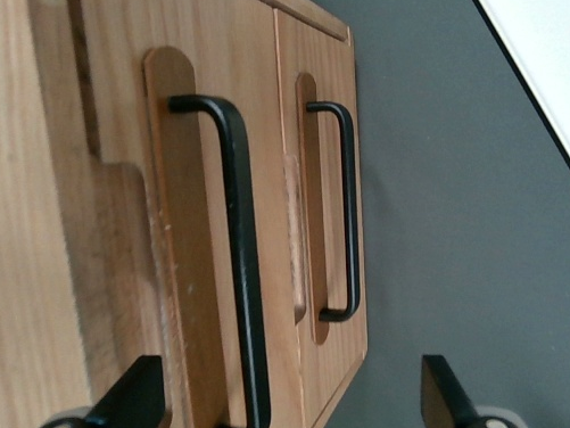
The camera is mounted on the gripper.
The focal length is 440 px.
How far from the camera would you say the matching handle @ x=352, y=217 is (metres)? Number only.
0.336
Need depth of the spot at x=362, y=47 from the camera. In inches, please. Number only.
16.8
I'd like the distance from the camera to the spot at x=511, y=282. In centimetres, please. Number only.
40.3
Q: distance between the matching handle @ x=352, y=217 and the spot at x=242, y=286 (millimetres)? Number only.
163
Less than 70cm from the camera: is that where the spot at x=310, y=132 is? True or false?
true
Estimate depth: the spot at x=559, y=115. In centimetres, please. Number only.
35.6
